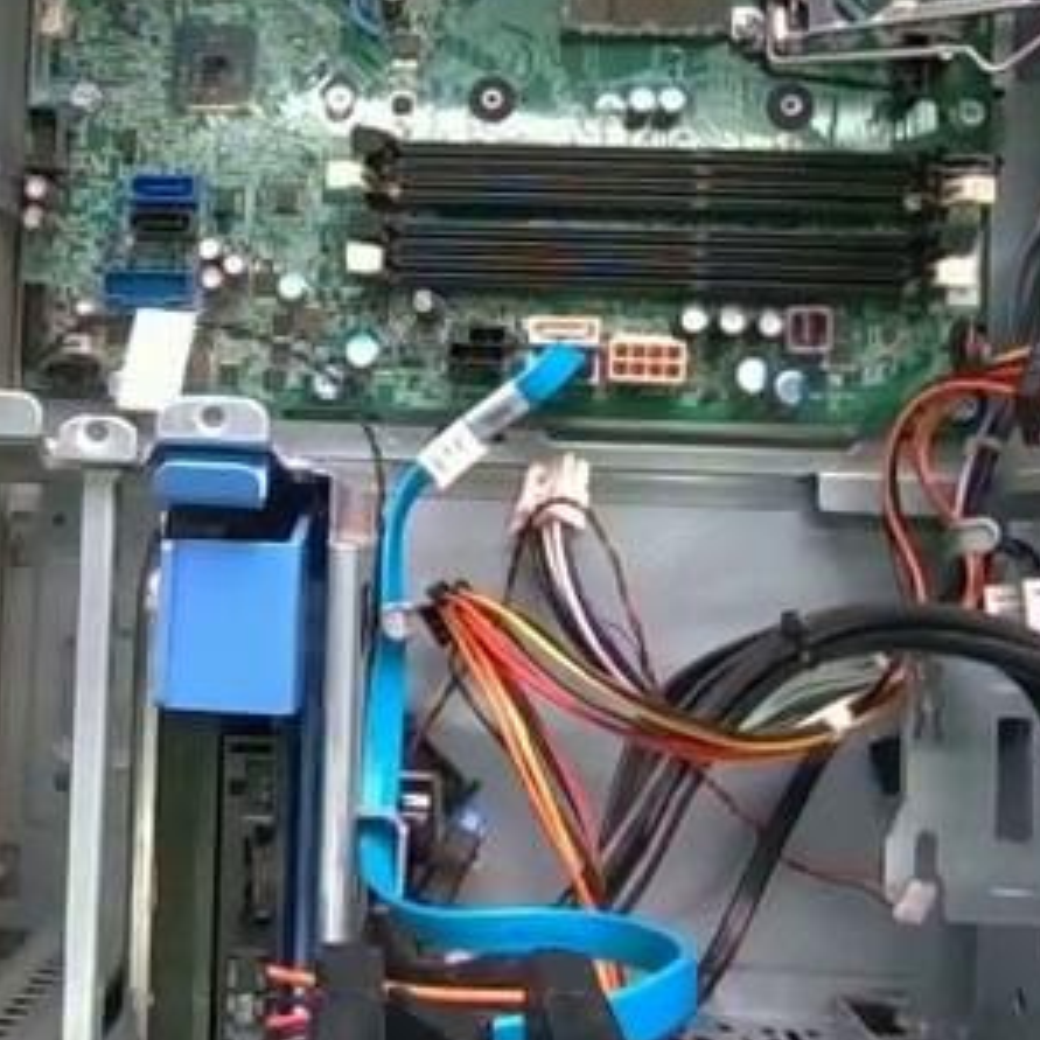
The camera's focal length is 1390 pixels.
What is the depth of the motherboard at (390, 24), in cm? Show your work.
Physical size ~ 23.0 cm
Opposite edges: (36, 24), (947, 24)
Size in pixels = 947 - 36 = 911 px
Distance from the camera = focal length * physical size / size in pixels = 1390 * 23.0 / 911 = 35.1 cm
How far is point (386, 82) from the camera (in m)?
0.359
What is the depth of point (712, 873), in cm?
35.6
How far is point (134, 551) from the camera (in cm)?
22.7
